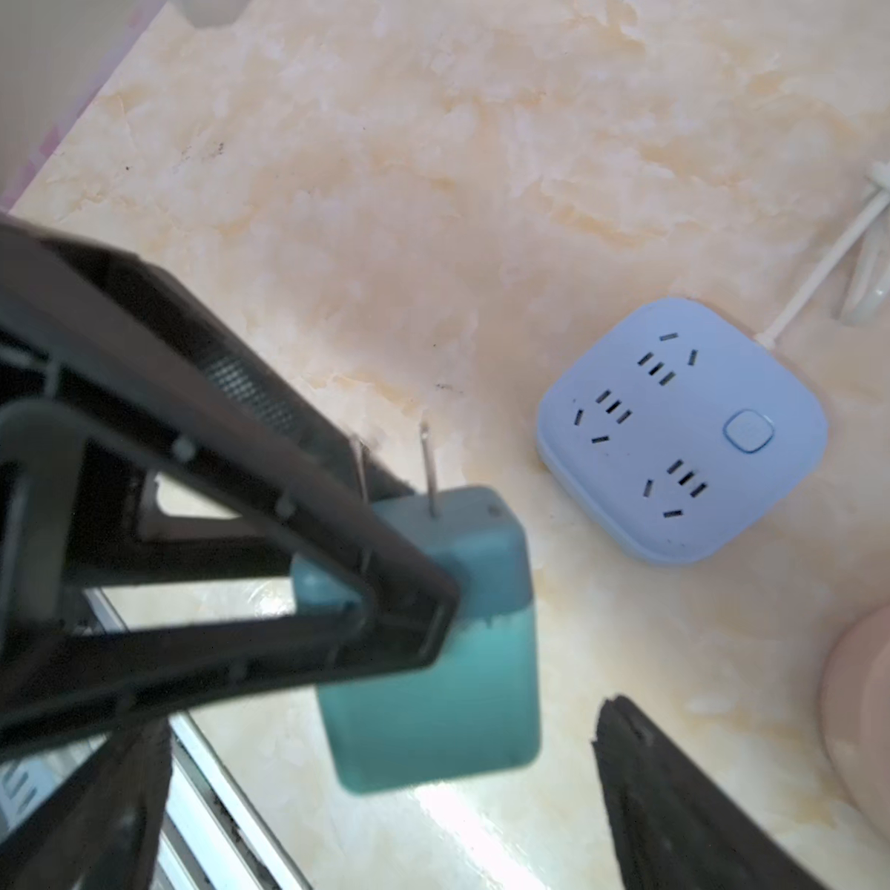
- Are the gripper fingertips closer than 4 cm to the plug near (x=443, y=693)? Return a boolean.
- True
